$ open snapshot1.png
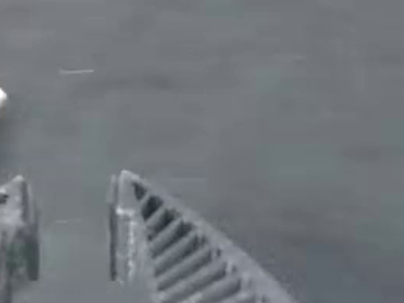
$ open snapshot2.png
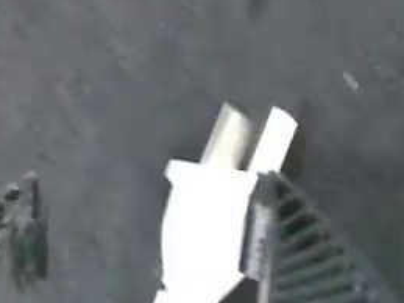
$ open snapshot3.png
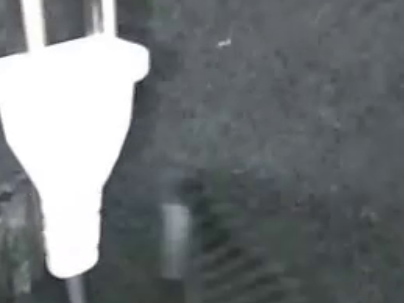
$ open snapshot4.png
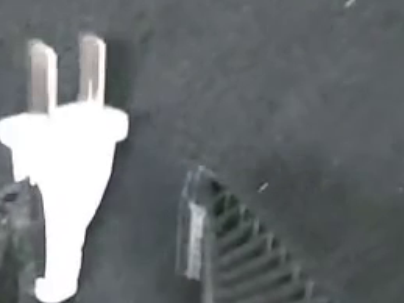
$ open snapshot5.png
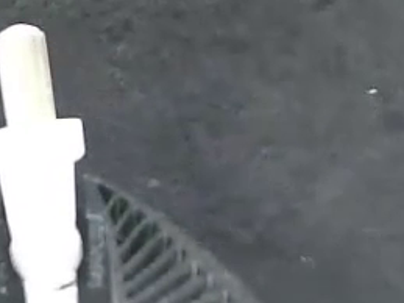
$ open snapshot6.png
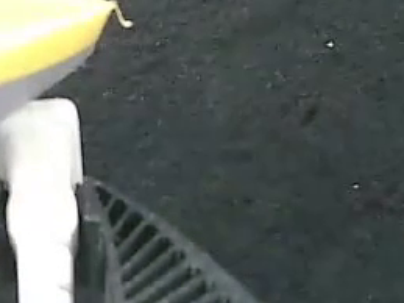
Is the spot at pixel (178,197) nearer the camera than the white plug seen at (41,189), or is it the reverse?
It looks like the white plug seen at (41,189) is nearer.
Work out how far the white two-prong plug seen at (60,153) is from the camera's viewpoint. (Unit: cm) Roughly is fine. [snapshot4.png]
Close to 12 cm.
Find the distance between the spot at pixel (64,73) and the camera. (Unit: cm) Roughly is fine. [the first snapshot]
19 cm.
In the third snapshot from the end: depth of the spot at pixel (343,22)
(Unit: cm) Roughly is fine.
Approximately 15 cm.
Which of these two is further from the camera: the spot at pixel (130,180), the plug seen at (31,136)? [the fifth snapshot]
I think the spot at pixel (130,180).
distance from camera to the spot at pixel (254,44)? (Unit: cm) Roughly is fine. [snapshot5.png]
16 cm from the camera.
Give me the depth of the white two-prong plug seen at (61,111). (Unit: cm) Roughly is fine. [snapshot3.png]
Around 10 cm.
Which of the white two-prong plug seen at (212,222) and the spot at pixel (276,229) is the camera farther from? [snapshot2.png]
I'd go with the white two-prong plug seen at (212,222).
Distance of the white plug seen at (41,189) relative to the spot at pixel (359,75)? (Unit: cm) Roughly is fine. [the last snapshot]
Roughly 13 cm.
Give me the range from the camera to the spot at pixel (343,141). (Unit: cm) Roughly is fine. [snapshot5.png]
Estimated at 16 cm.
